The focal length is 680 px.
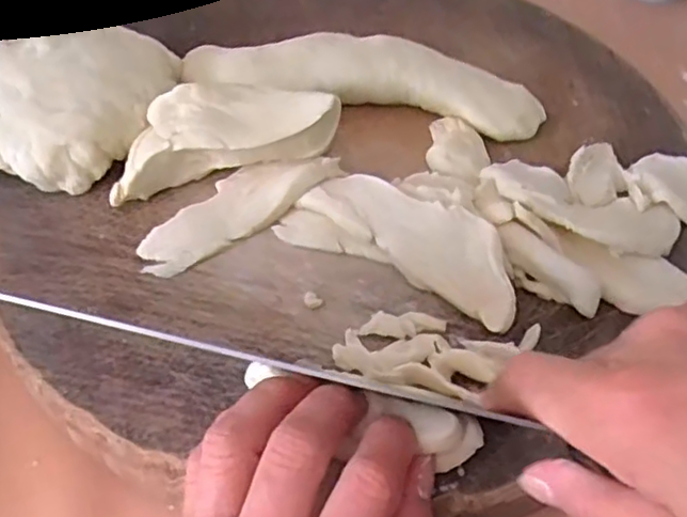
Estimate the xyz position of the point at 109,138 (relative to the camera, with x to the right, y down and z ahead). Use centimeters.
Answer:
(-10.7, -5.5, 31.0)

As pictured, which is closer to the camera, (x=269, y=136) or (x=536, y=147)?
(x=269, y=136)

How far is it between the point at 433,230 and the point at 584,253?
0.069 meters

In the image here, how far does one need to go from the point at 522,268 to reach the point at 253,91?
0.494ft

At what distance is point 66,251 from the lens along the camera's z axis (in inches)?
11.68

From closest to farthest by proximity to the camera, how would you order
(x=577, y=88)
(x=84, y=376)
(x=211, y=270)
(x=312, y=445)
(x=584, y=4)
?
(x=312, y=445) → (x=84, y=376) → (x=211, y=270) → (x=577, y=88) → (x=584, y=4)

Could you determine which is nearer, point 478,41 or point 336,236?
point 336,236

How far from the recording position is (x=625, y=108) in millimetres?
374

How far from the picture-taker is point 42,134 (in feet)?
0.988

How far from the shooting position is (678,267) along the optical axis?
30.8 cm

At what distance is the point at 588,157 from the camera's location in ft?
1.100

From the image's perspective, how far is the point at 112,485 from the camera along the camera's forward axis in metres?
0.275

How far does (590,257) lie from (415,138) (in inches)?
4.29

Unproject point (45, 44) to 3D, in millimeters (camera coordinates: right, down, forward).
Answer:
(-145, -104, 329)

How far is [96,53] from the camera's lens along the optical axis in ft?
1.086

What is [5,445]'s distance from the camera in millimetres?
282

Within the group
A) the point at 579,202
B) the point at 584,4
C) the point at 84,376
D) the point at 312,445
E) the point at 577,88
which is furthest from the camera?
the point at 584,4

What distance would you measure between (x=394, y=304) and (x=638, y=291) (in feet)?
0.346

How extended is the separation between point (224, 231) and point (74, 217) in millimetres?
70

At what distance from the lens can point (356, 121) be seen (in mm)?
359

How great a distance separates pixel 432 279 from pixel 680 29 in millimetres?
330

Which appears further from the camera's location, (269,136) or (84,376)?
(269,136)

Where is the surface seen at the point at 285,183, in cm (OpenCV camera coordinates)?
(-2.7, -3.5, 31.1)
